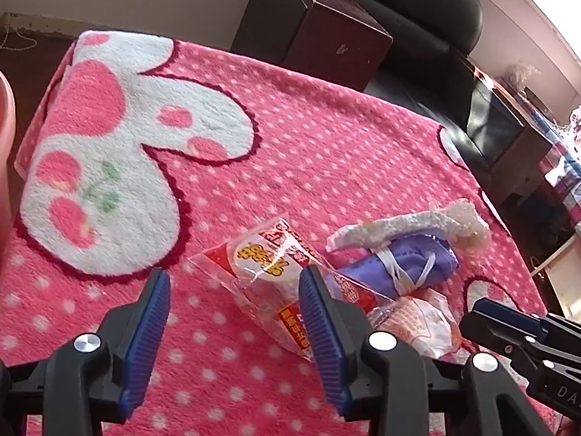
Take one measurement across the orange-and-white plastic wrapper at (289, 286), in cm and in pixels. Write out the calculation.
Actual span ≈ 5.0 cm
Endpoints: (260, 325), (317, 252)
Span in the image = √((317 - 260)² + (325 - 252)²) = 93 px
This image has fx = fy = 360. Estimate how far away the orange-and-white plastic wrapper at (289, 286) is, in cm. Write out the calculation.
Depth = focal length · actual span / span in the image = 360 · 5.0 / 93 = 19.4 cm
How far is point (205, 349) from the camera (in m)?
0.171
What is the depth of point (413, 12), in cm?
103.4
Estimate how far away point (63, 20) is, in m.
1.185
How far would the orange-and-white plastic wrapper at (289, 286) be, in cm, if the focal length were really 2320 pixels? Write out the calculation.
Depth = focal length · actual span / span in the image = 2320 · 5.0 / 93 = 124.7 cm
